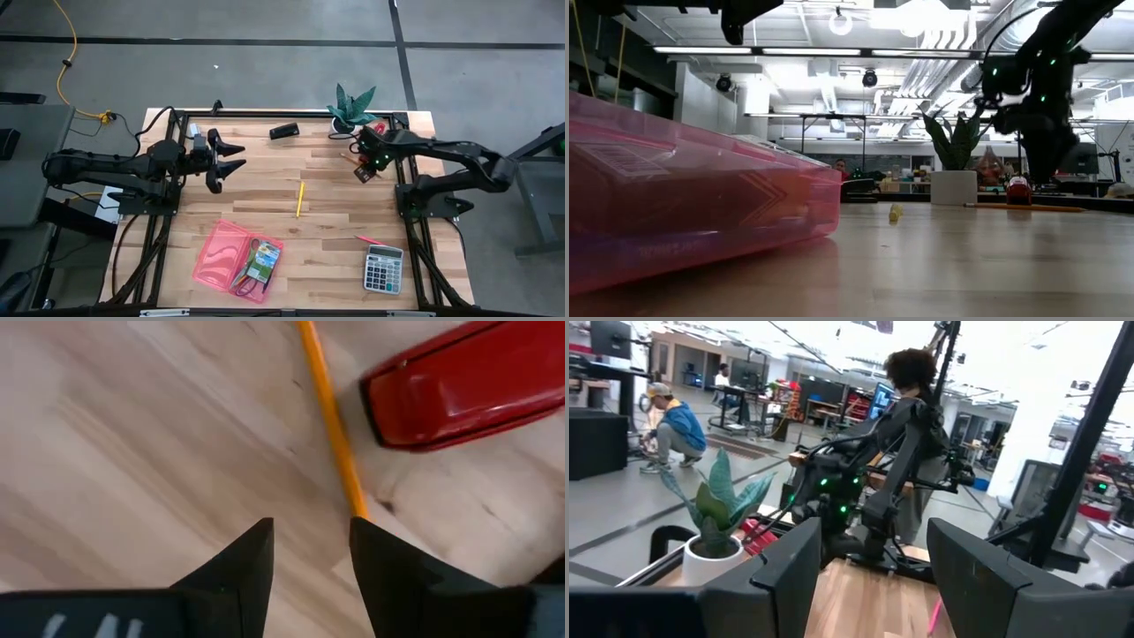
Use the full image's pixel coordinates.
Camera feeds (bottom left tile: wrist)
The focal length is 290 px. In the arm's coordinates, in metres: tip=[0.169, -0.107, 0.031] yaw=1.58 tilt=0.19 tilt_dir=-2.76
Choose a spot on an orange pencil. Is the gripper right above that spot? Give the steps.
Orange pencil: pixel (331, 418)
Where the gripper would land: (313, 500)
Offset right in the picture ~ 0.008 m
Offset up in the picture ~ 0.043 m
Picture right, in the arm's axes = (cos(yaw), sin(yaw)) = (cos(1.58), sin(1.58)) = (-0.009, 1.000)
Picture up, in the arm's axes = (-sin(yaw), cos(yaw)) = (-1.000, -0.009)
Move = offset right * picture right + offset up * picture up = 0.008 * (-0.009, 1.000) + 0.043 * (-1.000, -0.009) = (-0.043, 0.008) m
Goal = tip + move = (0.169, -0.107) + (-0.043, 0.008) = (0.126, -0.099) m
Distance to move = sqrt((-0.043)**2 + 0.008**2) = 0.044 m
Lined up (within 0.02 m)? 0.044 >= 0.02, so no
